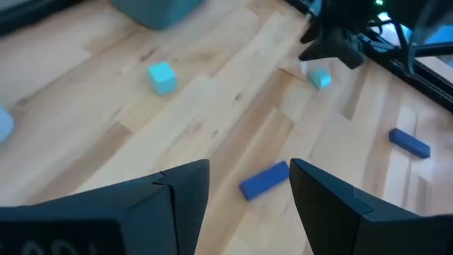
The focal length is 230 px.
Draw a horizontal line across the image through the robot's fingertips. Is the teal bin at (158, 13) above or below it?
In the image, the teal bin at (158, 13) is above the robot's fingertips.
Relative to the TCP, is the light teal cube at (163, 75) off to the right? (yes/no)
No.
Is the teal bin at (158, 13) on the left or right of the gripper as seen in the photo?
Should be left.
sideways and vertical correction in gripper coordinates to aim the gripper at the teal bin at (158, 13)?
Move 0.121 m to the left and 0.104 m up.
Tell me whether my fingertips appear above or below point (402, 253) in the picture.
In the picture, the fingertips are above point (402, 253).
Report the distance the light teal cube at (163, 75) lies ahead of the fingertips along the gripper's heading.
0.229 m or so.
